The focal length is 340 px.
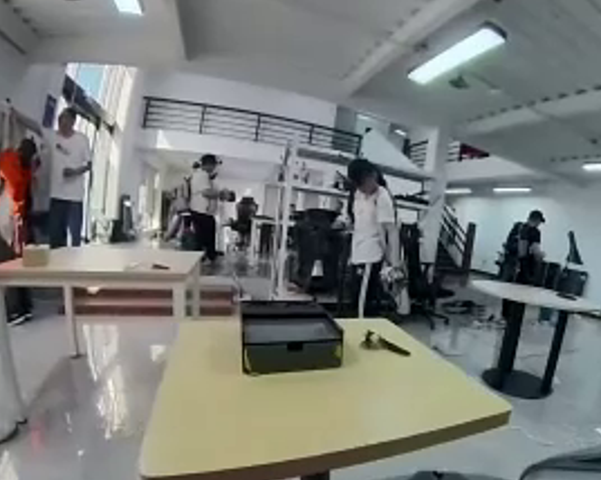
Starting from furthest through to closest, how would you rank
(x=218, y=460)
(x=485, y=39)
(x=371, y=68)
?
(x=371, y=68)
(x=485, y=39)
(x=218, y=460)

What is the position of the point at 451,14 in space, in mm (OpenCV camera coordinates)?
(3233, -5925, 7564)

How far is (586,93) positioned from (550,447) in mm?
11948

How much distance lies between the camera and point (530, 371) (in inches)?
301.13

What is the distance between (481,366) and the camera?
804.8 cm

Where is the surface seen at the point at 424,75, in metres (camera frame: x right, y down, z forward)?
(3.493, -5.357, 10.069)

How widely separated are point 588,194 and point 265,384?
61.536ft

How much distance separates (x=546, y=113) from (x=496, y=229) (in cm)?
682.3

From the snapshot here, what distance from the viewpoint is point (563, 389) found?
6470mm

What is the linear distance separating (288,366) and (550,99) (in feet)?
45.05

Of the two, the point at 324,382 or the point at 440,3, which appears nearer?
the point at 324,382

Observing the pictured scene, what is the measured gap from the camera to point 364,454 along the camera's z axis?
1.66 meters

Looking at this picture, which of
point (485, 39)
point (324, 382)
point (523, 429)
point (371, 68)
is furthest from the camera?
point (371, 68)

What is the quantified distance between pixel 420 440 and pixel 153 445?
153.3 cm

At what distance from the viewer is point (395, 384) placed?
7.646 feet

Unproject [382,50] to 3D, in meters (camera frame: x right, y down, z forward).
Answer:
(2.143, -6.074, 10.341)

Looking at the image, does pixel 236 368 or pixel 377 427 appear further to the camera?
pixel 236 368

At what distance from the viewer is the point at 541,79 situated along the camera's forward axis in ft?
31.21

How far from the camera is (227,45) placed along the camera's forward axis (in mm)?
12129

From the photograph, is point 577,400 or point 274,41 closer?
point 577,400

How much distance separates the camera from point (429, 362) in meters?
2.69

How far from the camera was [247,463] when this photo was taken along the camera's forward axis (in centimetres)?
157.8

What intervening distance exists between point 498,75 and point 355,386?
40.001ft
